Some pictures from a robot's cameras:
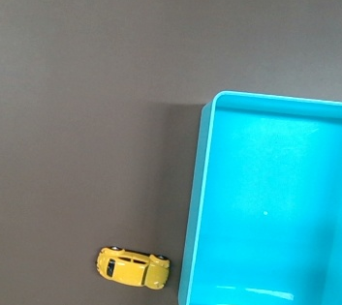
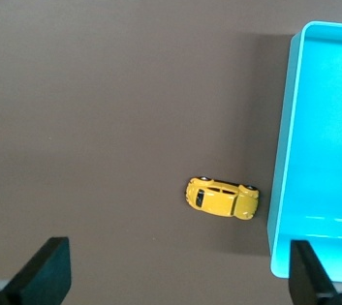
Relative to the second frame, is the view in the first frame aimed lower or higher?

Higher

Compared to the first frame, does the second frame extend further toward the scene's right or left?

Left

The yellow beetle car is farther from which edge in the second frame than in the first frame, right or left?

Left

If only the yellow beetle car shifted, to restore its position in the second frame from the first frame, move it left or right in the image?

Right

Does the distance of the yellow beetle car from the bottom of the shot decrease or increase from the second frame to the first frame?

Decrease

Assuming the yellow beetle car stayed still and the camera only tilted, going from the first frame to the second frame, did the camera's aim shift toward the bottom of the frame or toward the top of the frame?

Toward the bottom of the frame

